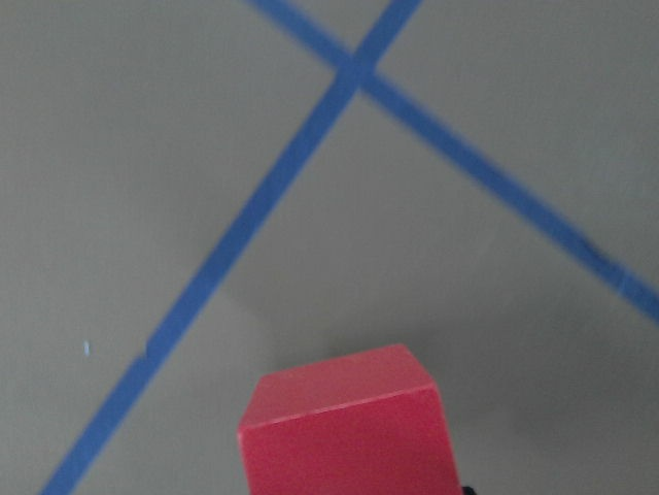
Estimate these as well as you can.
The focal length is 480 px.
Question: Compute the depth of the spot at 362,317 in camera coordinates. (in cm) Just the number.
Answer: 19.0

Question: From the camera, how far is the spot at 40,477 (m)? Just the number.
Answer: 0.185

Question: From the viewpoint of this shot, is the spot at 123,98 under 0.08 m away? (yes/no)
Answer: no

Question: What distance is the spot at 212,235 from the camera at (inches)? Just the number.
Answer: 7.4

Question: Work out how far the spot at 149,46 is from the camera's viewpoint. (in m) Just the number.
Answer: 0.184

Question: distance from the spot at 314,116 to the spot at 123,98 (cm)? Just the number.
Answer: 7.4

